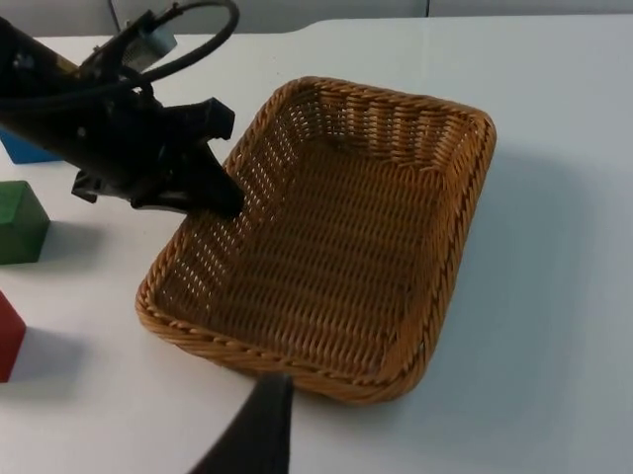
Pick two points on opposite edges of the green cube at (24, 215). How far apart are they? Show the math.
True span: about 6.8 cm
Opposite edges: (24, 181), (24, 262)
Apparent span = 262 - 181 = 81 px
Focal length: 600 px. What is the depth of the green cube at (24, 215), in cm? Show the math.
Depth = focal length * true span / apparent span = 600 * 6.8 / 81 = 50.4 cm
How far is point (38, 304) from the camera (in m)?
0.488
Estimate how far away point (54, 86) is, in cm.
34.9
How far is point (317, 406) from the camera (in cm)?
41.9
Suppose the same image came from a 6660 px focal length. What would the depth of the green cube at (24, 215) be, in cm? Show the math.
Depth = focal length * true span / apparent span = 6660 * 6.8 / 81 = 559.1 cm
